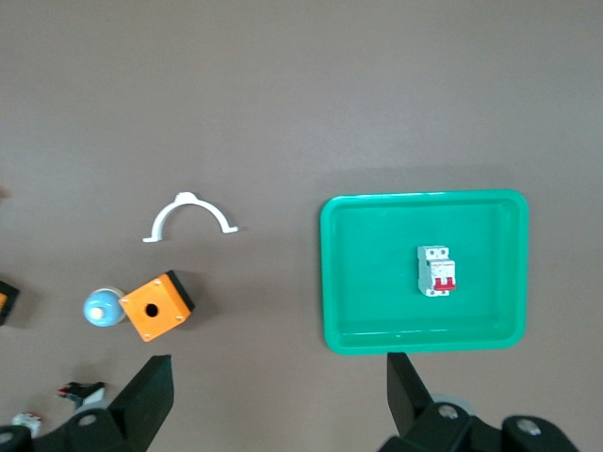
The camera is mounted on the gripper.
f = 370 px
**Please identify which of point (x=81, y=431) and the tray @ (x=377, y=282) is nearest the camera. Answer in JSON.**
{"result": "point (x=81, y=431)"}

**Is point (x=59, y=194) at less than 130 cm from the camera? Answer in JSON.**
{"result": true}

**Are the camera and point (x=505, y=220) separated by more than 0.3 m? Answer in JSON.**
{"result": true}

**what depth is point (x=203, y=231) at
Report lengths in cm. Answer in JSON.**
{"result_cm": 60.5}

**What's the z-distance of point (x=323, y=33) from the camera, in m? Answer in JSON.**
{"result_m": 0.571}

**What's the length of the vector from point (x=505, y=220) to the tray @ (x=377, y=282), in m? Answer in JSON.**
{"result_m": 0.236}

